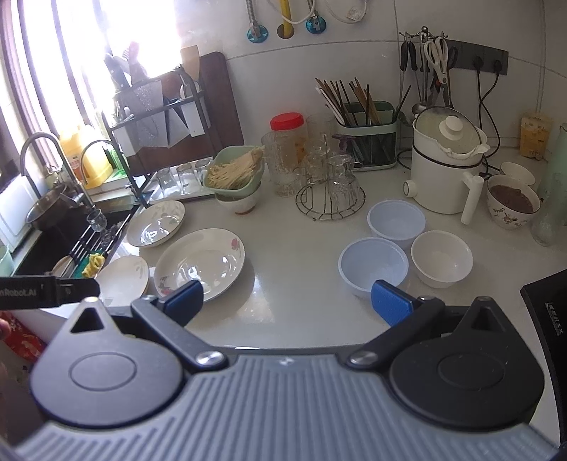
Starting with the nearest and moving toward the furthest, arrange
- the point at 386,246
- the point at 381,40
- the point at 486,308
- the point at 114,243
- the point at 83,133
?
the point at 486,308, the point at 386,246, the point at 381,40, the point at 114,243, the point at 83,133

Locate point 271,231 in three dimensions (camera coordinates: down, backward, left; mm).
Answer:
(32, -589, 35)

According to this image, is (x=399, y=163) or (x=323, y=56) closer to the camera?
(x=323, y=56)

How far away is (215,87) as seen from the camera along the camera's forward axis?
0.638 m

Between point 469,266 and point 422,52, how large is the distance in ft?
1.650

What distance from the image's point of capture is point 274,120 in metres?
0.685

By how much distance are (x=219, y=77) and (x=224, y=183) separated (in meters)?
0.308

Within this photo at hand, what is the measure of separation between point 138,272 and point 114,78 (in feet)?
1.616

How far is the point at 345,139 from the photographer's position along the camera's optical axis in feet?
2.014

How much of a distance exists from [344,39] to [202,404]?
2.520 ft

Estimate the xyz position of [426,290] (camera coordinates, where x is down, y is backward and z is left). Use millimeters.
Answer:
(128, -400, -244)

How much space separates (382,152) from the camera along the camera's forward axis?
68.1 cm

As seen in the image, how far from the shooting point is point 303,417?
37mm

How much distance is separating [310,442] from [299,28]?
0.764 metres

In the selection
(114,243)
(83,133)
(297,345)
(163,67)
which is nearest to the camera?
(297,345)

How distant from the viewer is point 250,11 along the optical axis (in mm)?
521

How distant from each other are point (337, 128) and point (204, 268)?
18.95 inches

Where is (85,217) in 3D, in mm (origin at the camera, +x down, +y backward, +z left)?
(0, -875, 858)

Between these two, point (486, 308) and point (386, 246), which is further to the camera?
point (386, 246)

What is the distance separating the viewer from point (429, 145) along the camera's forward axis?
460mm

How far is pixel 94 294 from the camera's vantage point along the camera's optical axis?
6.54 inches

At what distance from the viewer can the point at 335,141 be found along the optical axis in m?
0.631
